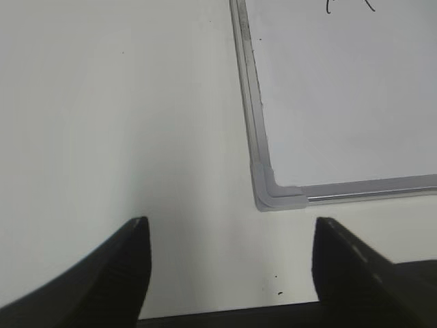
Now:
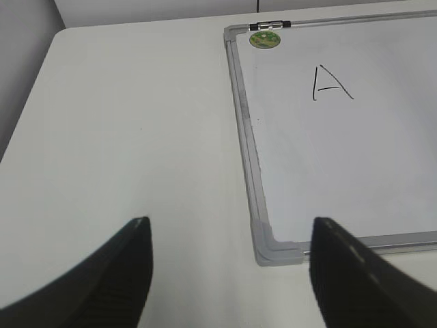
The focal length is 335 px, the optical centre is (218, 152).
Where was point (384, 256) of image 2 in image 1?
[394, 199]
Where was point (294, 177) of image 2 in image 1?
[300, 112]
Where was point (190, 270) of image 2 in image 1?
[187, 218]
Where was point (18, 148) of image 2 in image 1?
out of view
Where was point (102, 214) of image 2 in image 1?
[89, 159]
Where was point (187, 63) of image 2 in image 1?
out of view
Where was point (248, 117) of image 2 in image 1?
[248, 39]
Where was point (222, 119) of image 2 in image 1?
[219, 41]
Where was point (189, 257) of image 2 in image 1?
[185, 203]
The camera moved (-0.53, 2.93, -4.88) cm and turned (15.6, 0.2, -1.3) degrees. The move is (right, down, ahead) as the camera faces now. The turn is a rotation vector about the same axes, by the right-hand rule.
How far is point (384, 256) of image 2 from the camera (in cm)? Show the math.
Same point in image 1: (394, 199)
Lens distortion: small
Corrected for the turn = (394, 199) rotated by (-15.6, -0.2, 1.3) degrees = (405, 303)
Shift in y = 303 − 256 = 47 px
Pixels from centre = 303 − 152 = 151 px
Depth = (focal length × move down − pixels from centre × move ahead) / shift = (335 × 2.93 − 151 × (-4.88)) / 47 = (981.55 − (-736.88)) / 47 = 1718.43 / 47 = 36.6 cm
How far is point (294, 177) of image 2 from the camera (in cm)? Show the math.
Same point in image 1: (300, 112)
Lens distortion: small
Corrected for the turn = (300, 112) rotated by (-15.6, -0.2, 1.3) degrees = (299, 206)
Shift in y = 206 − 177 = 29 px
Pixels from centre = 206 − 152 = 54 px
Depth = (focal length × move down − pixels from centre × move ahead) / shift = (335 × 2.93 − 54 × (-4.88)) / 29 = (981.55 − (-263.52)) / 29 = 1245.07 / 29 = 42.9 cm
